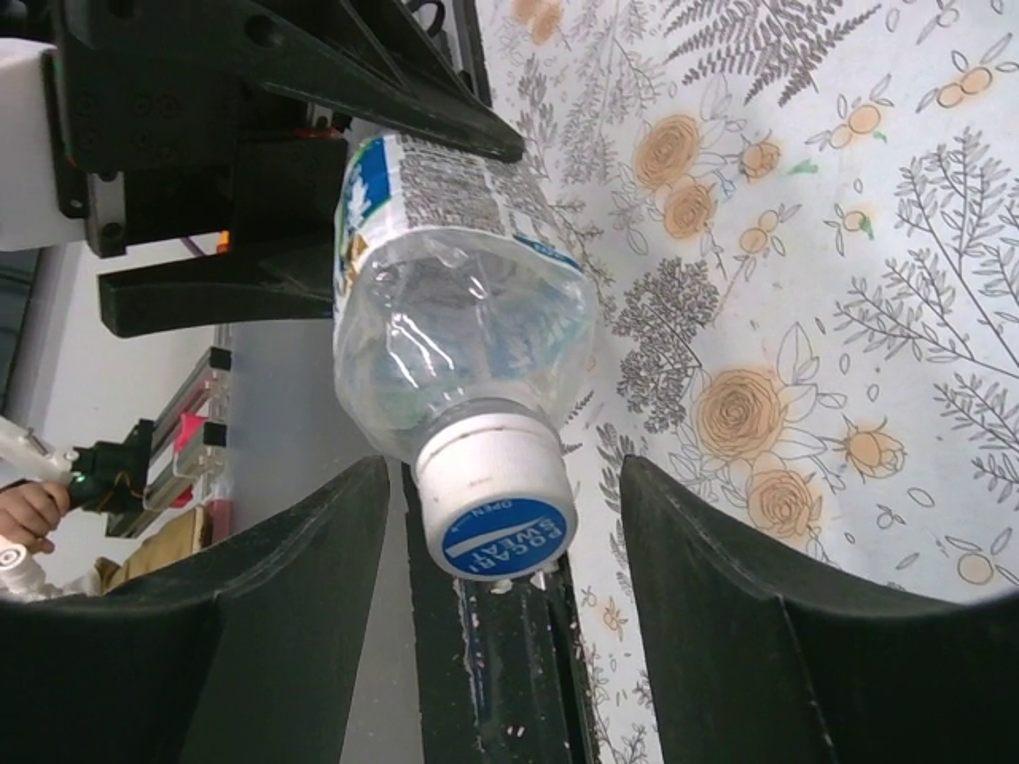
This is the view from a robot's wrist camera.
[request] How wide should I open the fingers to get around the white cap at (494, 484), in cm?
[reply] My estimate is 2.8 cm.
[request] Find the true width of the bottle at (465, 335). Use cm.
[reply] Best guess: 6.1 cm.
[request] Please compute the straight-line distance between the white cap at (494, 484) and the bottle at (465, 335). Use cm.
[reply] Around 3.9 cm, point to point.
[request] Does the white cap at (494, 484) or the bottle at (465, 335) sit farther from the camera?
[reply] Probably the bottle.
